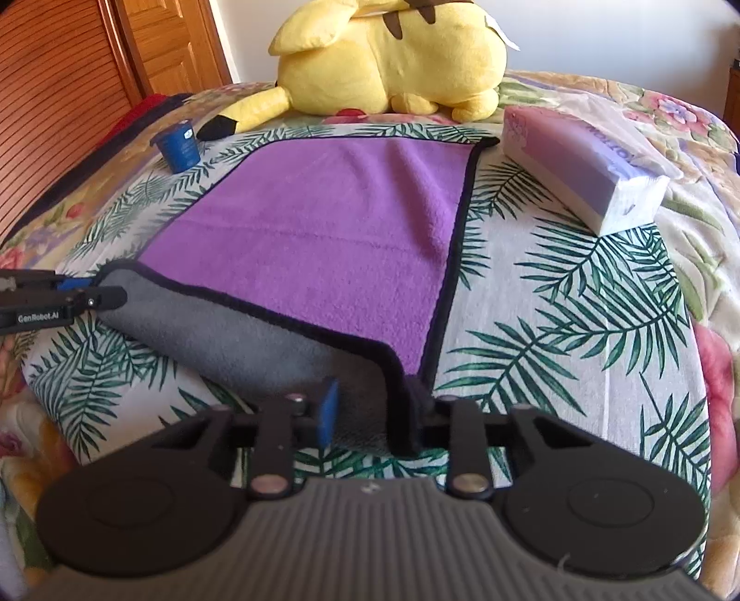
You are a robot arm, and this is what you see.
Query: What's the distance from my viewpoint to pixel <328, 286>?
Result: 0.221 meters
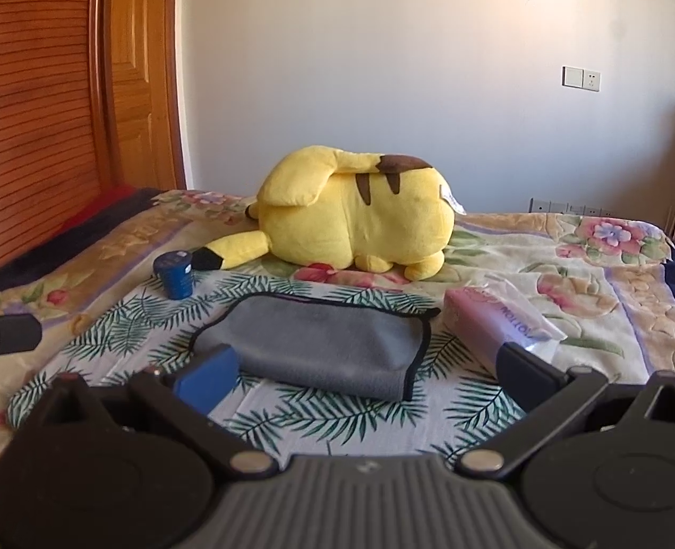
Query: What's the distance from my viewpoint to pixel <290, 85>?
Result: 1.675 meters
